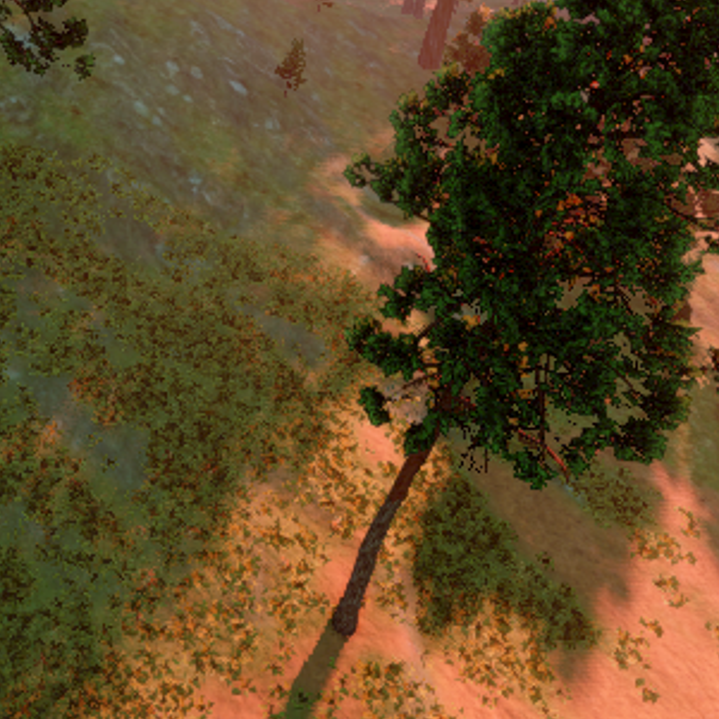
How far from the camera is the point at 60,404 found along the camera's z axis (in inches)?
1096

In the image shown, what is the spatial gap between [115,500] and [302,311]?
13715 mm

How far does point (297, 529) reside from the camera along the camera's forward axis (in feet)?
95.8

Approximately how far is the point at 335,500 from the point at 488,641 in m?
7.18

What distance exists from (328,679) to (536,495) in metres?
13.8

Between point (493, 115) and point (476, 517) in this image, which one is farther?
point (476, 517)

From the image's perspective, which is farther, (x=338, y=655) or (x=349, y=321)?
(x=349, y=321)

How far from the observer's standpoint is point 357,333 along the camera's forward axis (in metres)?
19.2

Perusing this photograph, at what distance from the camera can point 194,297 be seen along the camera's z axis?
3533 centimetres

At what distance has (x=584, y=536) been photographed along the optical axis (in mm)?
34328

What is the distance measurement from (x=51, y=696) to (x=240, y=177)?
1099 inches

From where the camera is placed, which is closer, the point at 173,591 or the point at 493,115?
the point at 493,115

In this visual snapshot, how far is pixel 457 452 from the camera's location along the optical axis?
35650mm

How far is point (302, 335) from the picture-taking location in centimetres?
3584

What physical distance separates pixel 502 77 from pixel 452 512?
21.1m

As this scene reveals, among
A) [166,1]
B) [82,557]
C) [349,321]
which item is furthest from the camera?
[166,1]

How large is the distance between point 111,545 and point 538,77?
19886 millimetres

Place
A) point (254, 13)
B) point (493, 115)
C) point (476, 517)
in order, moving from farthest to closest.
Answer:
point (254, 13) > point (476, 517) > point (493, 115)

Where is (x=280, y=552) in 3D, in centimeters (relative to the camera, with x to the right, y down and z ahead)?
(-307, 698, 2815)

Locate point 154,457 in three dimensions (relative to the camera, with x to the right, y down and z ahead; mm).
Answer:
(-7841, 3658, 28069)

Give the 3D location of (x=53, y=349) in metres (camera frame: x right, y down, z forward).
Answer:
(-12.21, -0.38, 28.76)

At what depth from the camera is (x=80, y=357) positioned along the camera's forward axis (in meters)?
29.3

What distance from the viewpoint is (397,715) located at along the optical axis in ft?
82.3
